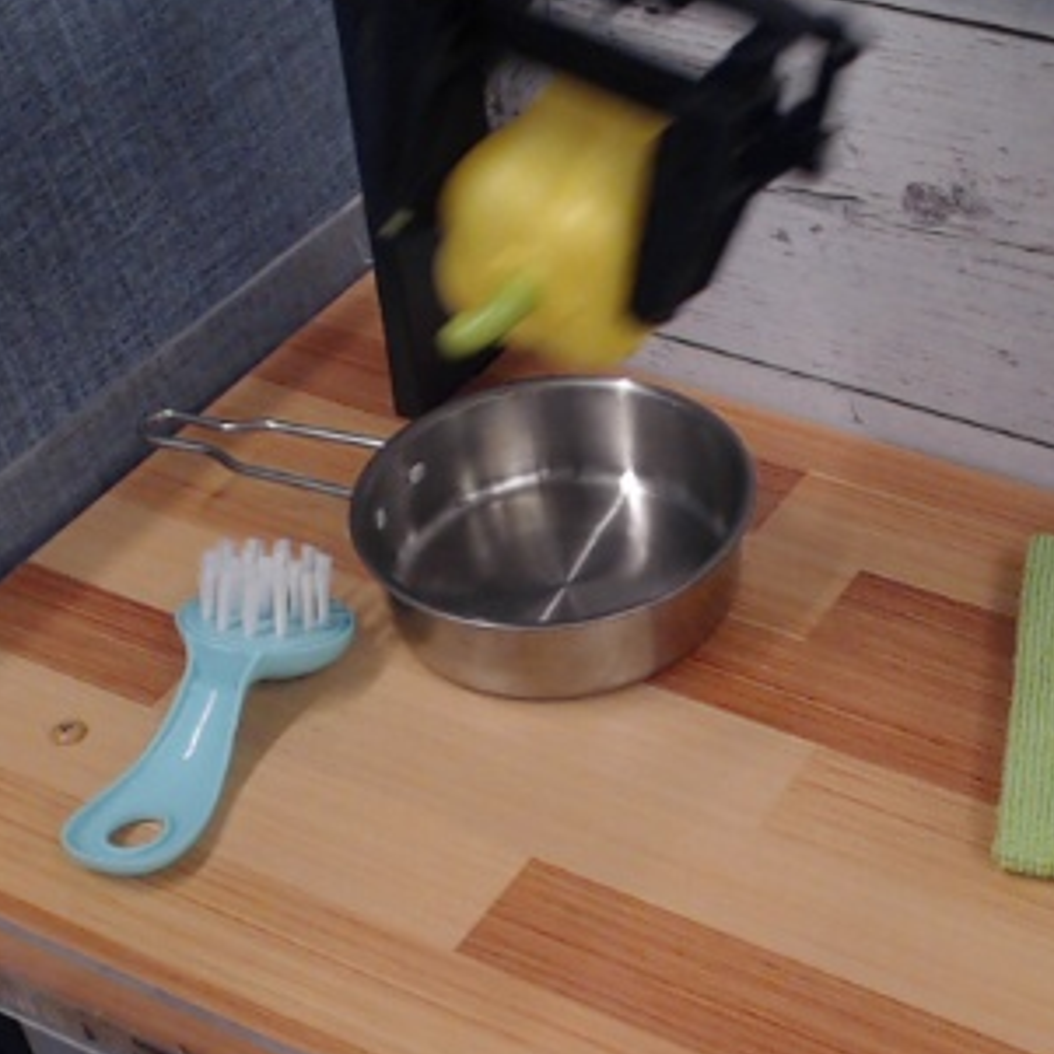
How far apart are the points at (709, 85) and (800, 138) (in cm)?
2.3
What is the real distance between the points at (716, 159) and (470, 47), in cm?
5.6
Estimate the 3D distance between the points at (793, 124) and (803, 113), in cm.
0.3
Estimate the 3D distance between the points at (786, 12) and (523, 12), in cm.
5.2
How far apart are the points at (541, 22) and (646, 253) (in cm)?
4.7
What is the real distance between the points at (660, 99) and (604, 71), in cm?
1.2
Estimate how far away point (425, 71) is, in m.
0.404
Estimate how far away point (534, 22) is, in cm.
40.4
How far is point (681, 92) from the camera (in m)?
0.399
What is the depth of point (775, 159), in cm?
40.0
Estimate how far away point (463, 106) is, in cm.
42.3
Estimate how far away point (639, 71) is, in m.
0.400
